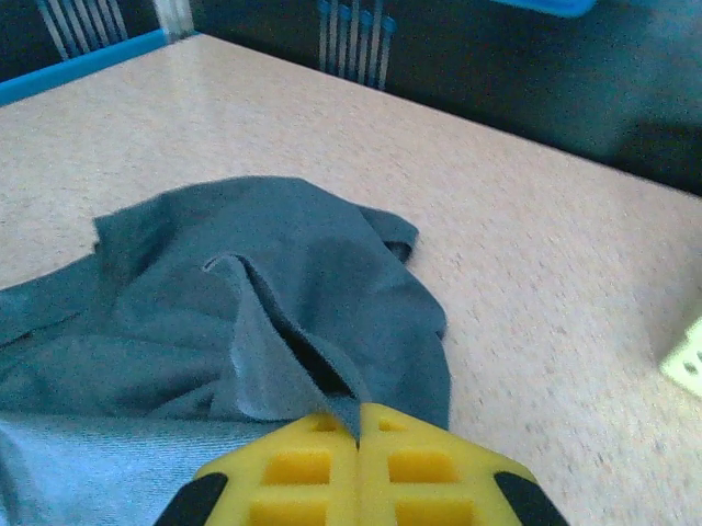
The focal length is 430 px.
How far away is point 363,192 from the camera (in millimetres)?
467

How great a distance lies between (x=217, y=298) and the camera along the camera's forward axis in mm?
305

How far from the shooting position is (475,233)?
430mm

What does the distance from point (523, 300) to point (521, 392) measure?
0.297 ft

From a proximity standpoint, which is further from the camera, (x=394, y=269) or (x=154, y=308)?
(x=394, y=269)

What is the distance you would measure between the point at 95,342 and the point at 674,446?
1.281 ft

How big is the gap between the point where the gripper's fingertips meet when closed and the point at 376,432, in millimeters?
18

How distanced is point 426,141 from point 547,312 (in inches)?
10.84

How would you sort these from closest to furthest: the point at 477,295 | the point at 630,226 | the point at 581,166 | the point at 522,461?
the point at 522,461, the point at 477,295, the point at 630,226, the point at 581,166

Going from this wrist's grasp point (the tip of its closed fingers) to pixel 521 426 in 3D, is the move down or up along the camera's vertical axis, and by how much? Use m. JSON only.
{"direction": "down", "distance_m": 0.076}

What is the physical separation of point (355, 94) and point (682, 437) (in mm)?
543

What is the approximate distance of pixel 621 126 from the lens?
0.509 meters

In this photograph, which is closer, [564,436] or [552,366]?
[564,436]

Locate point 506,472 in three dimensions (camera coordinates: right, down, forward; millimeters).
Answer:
(23, 30, 63)

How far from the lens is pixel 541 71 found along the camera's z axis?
52.1 cm

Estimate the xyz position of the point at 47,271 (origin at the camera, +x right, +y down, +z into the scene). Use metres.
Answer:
(-0.264, 0.003, 0.369)

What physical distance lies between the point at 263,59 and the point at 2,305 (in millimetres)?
530

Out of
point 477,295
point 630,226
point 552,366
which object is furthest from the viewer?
point 630,226

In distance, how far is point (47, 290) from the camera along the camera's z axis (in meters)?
0.345

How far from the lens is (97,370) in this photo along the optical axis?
0.840 feet

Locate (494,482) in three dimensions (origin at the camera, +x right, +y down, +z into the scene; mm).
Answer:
(20, 30, 60)

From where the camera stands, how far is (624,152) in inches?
20.61

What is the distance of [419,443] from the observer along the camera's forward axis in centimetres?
7.2

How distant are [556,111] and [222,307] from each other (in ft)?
1.575

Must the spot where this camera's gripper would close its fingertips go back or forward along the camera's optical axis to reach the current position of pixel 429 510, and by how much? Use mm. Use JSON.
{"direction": "back", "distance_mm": 34}

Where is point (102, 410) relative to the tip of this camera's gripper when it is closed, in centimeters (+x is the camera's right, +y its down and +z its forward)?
(-14.6, 4.8, 15.3)
